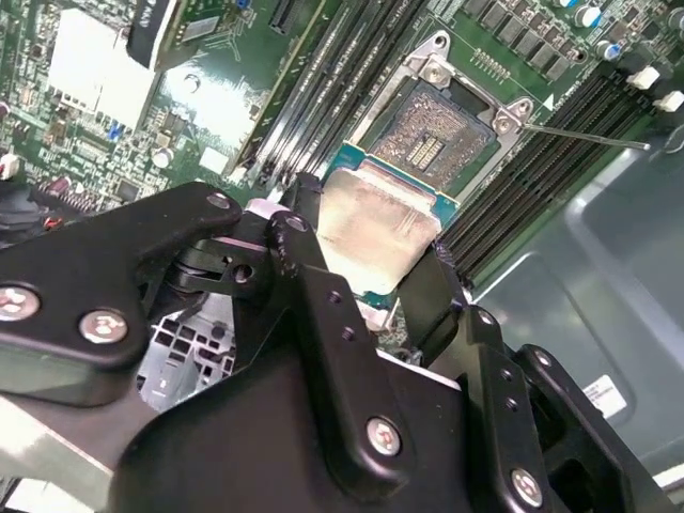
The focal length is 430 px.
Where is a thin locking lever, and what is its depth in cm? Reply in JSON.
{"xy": [588, 138], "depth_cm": 22.2}
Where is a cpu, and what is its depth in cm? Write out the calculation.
Pixel: (374, 229)
Opposite edges: (322, 187), (418, 257)
Size in the image = √((418 − 322)² + (257 − 187)²) = 119 px
Actual size ≈ 4.1 cm
Distance = focal length × actual size / size in the image = 430 × 4.1 / 119 = 14.8 cm
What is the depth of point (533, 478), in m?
0.07
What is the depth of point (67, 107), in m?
0.22
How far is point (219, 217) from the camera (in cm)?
9.8
